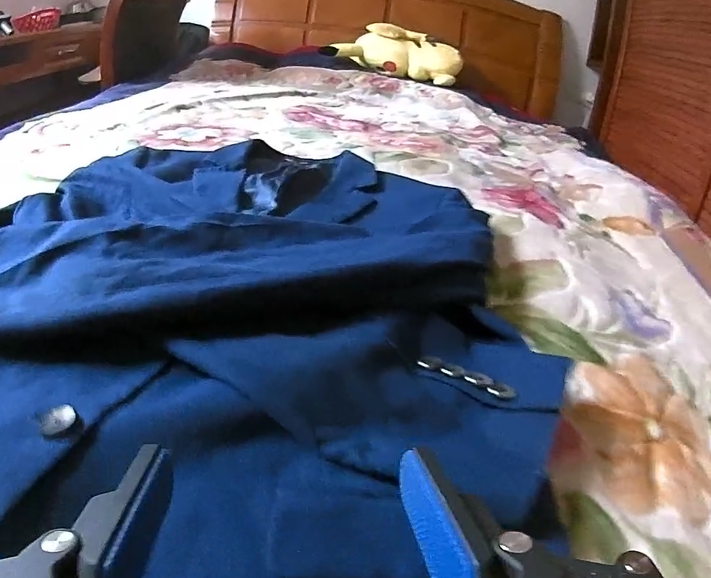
Of the point at column 505, row 115 and the point at column 82, row 186, the one nearer the lens is the point at column 82, row 186.
Between the point at column 328, row 421 and the point at column 253, row 297, the more distant from the lens is the point at column 253, row 297.
From the lens, the point at column 253, row 131 is about 71.2 centimeters away.
The estimated depth of the point at column 310, row 14 from the camera is 158.9 centimeters.
The actual distance between the point at column 253, row 297 and the point at column 505, row 115 is close to 150.5 centimeters.
Measured from the camera, the point at column 144, row 269 is 22.8 centimeters away.
